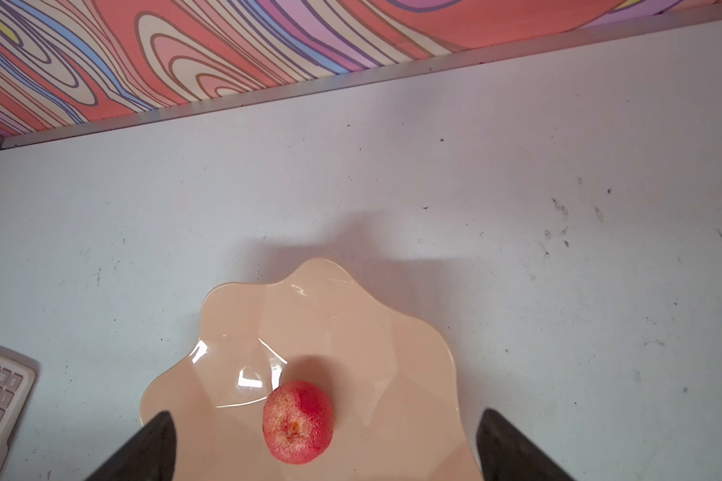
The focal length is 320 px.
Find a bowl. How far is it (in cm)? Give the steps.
Location: (395, 476)
Endpoints: (143, 395), (456, 395)
Span in pixels = 456 - 143 = 313 px
Real span: about 23.8 cm
Depth = focal length * real span / span in pixels = 320 * 23.8 / 313 = 24.3 cm
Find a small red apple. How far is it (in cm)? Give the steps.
Location: (296, 408)
Endpoints: (263, 420), (333, 424)
Span in pixels = sqrt((333 - 263)^2 + (424 - 420)^2) = 70 px
Real span: about 5.3 cm
Depth = focal length * real span / span in pixels = 320 * 5.3 / 70 = 24.2 cm
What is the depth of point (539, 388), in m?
0.24
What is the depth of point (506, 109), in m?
0.31
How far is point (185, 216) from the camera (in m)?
0.39
